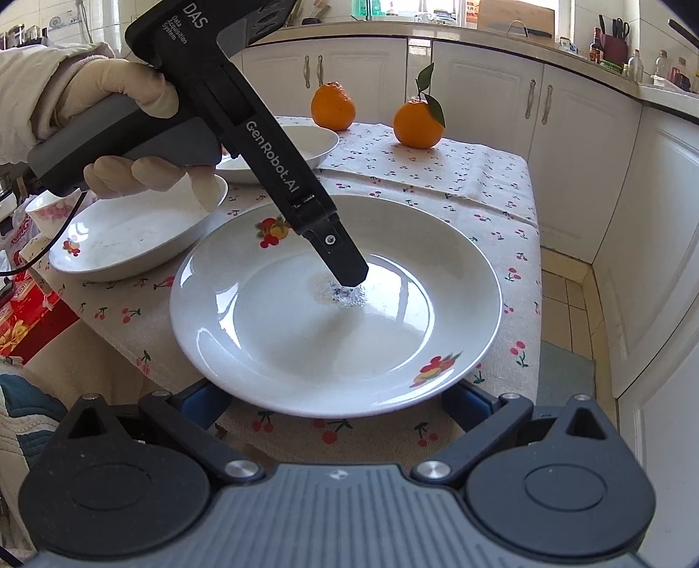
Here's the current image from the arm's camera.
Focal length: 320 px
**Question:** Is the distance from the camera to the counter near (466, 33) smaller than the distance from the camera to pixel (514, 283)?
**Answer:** No

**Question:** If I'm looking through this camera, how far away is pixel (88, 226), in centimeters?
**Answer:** 26.3 cm

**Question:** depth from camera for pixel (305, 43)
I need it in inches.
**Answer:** 38.9 in

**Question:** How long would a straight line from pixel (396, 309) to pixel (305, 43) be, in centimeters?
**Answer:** 131.6 cm

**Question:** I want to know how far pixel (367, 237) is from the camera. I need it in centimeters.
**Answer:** 23.6 cm

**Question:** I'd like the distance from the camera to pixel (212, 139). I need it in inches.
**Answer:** 6.0 in

